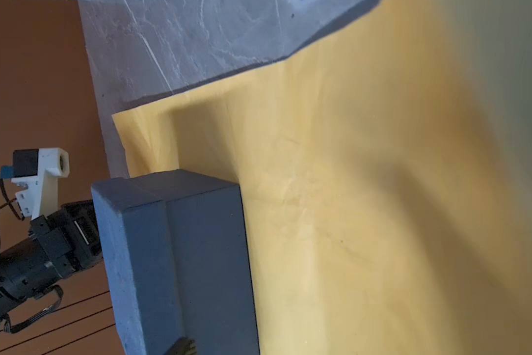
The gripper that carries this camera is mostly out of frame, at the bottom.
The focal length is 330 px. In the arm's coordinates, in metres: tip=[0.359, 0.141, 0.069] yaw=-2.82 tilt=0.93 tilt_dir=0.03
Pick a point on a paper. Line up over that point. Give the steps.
Paper: at (408, 148)
Where the gripper would land: (413, 282)
Offset right in the picture ≈ -0.006 m
Offset up in the picture ≈ 0.048 m
Picture right, in the arm's axes = (cos(yaw), sin(yaw)) = (cos(-2.82), sin(-2.82)) = (-0.949, -0.316)
Picture up, in the arm's axes = (-sin(yaw), cos(yaw)) = (0.316, -0.949)
Move = offset right × picture right + offset up × picture up = -0.006 × (-0.949, -0.316) + 0.048 × (0.316, -0.949) = (0.021, -0.044) m
New position = tip + move = (0.359, 0.141) + (0.021, -0.044) = (0.380, 0.097) m
Distance to move = √(0.021² + (-0.044)²) = 0.049 m
Lined up to begin with (within 0.02 m)? 0.049 ≥ 0.02, so no
